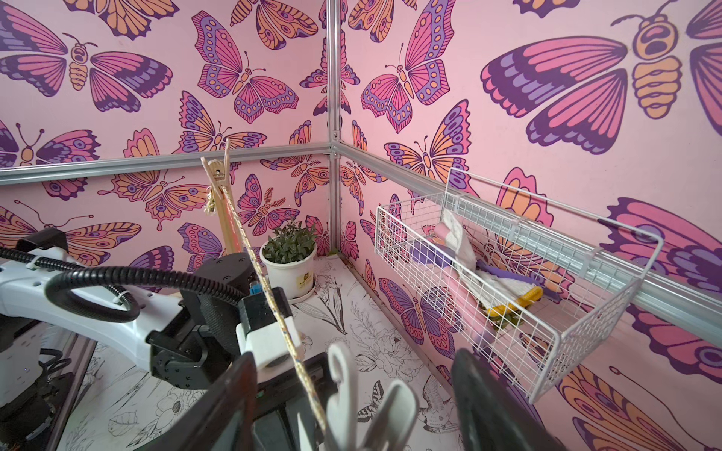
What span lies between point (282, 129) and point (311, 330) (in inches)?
22.28

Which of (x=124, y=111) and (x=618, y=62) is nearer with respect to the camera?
(x=618, y=62)

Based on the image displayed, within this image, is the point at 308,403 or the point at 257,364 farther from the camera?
the point at 308,403

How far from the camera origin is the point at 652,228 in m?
0.276

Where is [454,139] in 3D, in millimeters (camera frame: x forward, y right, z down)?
(473, 185, -142)

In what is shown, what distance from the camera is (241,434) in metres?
0.083

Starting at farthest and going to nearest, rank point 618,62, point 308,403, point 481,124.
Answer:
1. point 481,124
2. point 618,62
3. point 308,403

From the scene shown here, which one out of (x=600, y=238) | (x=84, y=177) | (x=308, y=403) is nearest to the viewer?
(x=308, y=403)

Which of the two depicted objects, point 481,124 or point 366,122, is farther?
point 366,122

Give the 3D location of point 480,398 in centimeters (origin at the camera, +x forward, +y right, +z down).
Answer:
(7.6, 3.7, 4.9)

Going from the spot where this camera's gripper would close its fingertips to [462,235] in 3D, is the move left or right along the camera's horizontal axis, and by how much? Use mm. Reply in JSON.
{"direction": "right", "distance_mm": 149}

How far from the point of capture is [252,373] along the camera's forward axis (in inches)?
3.61

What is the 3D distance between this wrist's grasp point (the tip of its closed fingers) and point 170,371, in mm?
272

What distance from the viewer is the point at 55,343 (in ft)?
2.075

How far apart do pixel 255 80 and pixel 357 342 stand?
0.724 m

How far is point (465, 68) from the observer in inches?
16.94

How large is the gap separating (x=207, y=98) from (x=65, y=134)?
0.306 m

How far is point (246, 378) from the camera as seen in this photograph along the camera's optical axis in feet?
0.283

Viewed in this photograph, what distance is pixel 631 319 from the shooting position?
30.4 centimetres

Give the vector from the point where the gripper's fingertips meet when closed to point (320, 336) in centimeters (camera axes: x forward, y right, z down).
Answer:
(58.2, -9.1, 23.7)

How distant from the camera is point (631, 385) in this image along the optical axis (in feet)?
1.033

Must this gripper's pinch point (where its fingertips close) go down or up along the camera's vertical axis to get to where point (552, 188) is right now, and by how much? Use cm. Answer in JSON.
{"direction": "up", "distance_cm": 9.2}

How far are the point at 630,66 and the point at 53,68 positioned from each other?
97.4 cm

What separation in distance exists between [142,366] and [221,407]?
0.295m

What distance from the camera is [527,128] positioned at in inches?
14.32

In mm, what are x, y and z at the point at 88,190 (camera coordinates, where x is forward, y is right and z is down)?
(627, -658, -70)

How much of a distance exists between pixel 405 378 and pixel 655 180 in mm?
534
